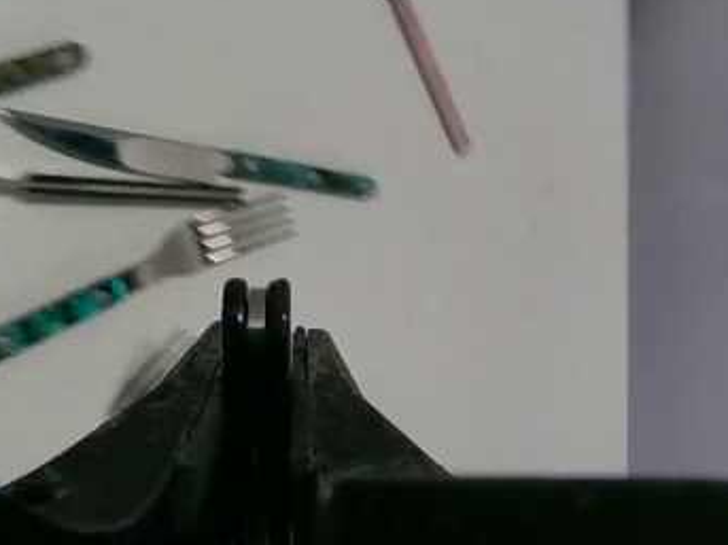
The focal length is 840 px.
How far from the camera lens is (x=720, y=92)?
843mm

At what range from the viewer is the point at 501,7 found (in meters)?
0.636

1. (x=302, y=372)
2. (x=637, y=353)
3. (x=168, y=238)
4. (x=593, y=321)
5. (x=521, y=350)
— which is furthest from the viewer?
(x=637, y=353)

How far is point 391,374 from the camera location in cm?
51.2

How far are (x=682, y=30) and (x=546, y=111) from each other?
0.283m

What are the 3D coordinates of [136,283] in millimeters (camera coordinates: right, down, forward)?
(-101, 5, 363)

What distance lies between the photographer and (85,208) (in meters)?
0.347

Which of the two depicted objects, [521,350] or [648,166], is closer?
[521,350]

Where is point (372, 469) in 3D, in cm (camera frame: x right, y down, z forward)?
(0.1, 2.0, 8.4)

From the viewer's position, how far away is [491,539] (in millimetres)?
33

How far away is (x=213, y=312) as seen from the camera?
0.402 metres

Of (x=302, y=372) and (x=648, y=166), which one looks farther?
(x=648, y=166)

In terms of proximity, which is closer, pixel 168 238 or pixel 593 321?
pixel 168 238

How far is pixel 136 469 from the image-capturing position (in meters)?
0.081

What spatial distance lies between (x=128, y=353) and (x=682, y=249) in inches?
25.19

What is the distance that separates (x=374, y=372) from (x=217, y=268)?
13.6 centimetres

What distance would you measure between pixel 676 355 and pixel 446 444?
373 millimetres

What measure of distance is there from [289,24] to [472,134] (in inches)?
7.48

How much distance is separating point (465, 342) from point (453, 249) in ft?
0.212

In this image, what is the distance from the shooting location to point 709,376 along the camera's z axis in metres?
0.811

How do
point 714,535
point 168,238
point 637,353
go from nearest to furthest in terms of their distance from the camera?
point 714,535
point 168,238
point 637,353

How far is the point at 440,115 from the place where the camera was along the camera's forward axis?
56.3 centimetres

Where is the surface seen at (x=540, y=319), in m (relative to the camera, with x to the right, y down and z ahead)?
(0.136, 0.036, 0.664)
